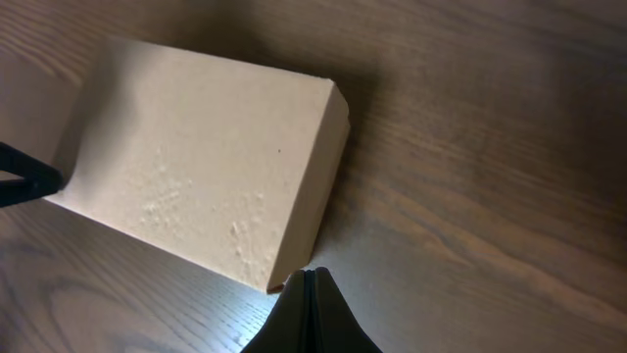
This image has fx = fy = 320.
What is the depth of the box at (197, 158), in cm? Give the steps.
Actual size ≈ 13.3 cm
Edge pixels: (168, 251), (228, 60)
Apparent size = √((228 - 168)² + (251 - 60)²) = 200 px
Distance = focal length × actual size / apparent size = 320 × 13.3 / 200 = 21.3 cm
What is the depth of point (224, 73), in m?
0.218
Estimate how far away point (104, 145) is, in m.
0.228
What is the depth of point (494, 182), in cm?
26.1
